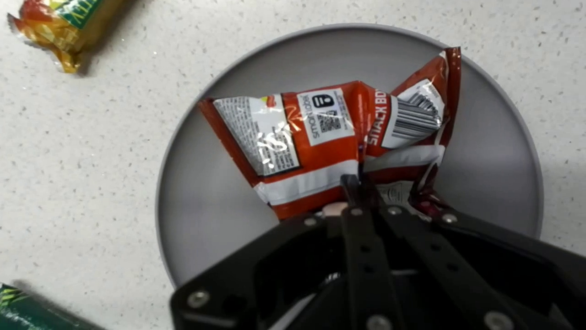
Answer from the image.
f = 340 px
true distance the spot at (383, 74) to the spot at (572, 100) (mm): 128
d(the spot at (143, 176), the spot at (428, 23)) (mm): 219
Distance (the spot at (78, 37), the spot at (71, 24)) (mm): 7
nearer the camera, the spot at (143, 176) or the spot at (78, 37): spot at (78, 37)
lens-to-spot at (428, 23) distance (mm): 216
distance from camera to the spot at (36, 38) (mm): 204
